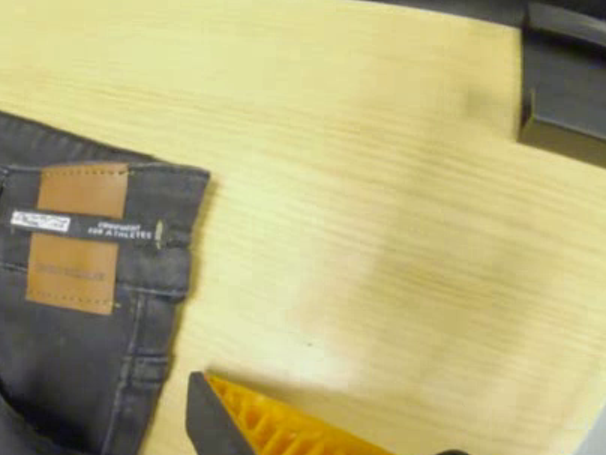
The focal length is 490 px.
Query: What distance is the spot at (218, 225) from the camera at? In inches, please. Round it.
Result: ~6 in.
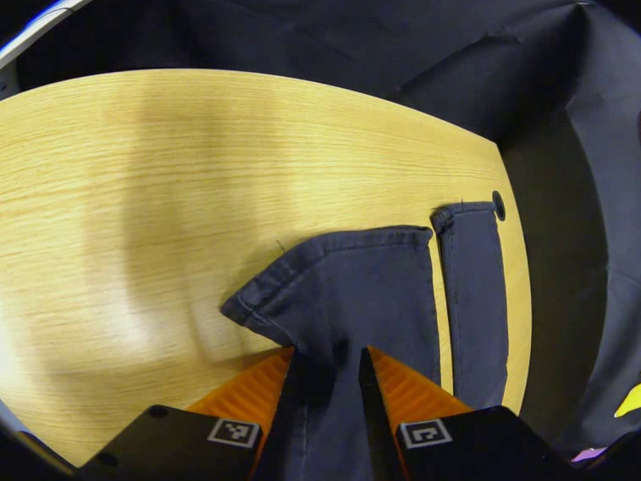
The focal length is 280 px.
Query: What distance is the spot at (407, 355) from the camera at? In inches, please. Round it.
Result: ~7 in.
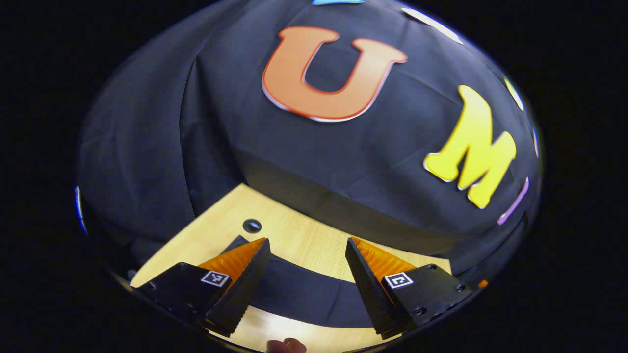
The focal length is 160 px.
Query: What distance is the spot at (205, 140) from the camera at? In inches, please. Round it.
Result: ~17 in.
